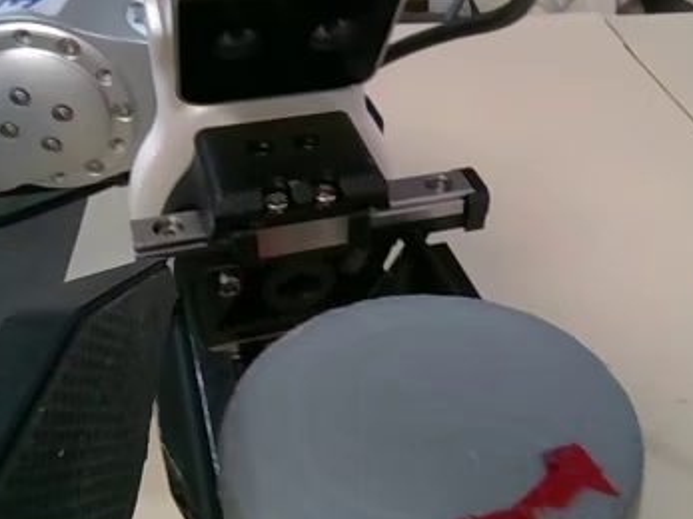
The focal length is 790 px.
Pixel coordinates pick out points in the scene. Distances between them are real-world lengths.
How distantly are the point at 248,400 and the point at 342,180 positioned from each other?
0.220 feet

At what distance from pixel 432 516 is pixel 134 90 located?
0.173 m

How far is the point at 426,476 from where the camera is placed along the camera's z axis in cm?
8.2

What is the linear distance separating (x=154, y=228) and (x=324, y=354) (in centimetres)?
6.7

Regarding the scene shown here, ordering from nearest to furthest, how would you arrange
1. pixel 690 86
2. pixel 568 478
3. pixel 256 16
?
1. pixel 568 478
2. pixel 256 16
3. pixel 690 86

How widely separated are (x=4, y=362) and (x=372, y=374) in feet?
0.135

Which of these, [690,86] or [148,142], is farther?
[690,86]

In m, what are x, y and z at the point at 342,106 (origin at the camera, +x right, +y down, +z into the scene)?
(-0.001, -0.033, 0.168)

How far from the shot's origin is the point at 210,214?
14.6 centimetres

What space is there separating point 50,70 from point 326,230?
0.106 m

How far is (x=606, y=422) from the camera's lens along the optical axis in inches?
3.39

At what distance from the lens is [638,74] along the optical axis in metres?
0.576

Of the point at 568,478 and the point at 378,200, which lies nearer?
the point at 568,478

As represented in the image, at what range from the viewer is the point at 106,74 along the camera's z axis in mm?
217

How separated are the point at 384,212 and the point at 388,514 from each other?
85 mm

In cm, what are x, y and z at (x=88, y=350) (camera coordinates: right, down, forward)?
(-2.4, 0.8, 7.7)

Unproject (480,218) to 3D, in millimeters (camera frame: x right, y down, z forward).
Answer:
(29, -9, 168)

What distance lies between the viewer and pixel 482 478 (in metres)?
0.082

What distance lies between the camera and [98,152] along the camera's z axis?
9.11 inches

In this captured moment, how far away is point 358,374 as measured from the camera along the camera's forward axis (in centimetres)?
9.5

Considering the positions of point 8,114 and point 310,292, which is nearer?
point 310,292

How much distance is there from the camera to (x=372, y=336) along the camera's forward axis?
0.101 m

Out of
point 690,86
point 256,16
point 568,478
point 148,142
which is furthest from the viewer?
point 690,86
